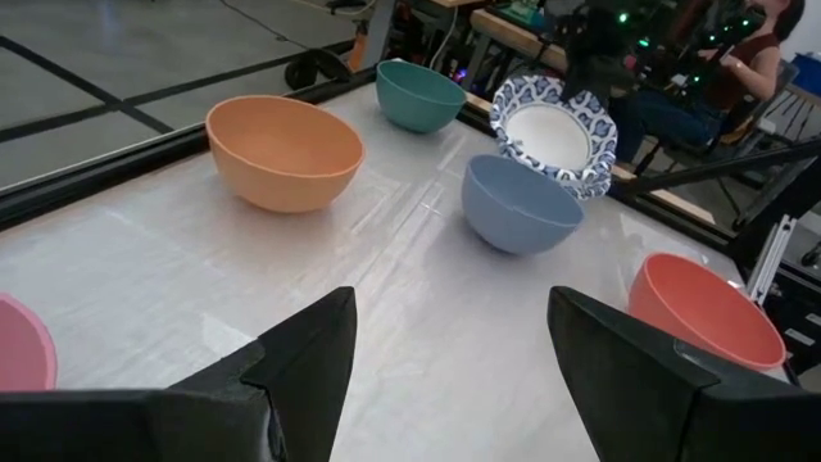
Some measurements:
To reach the blue bowl at (x=529, y=225), which way would the pink bowl at (x=27, y=345) need to slide across the image, right or left?
Answer:
Right.
The blue bowl at (x=529, y=225) is the target. Does the pink bowl at (x=27, y=345) need to go farther from the camera or closer to it to reach it? Answer with one word.
Answer:
Farther.
Image question: is the blue bowl at (x=529, y=225) up or down from the pink bowl at (x=27, y=345)?
Answer:
Up.
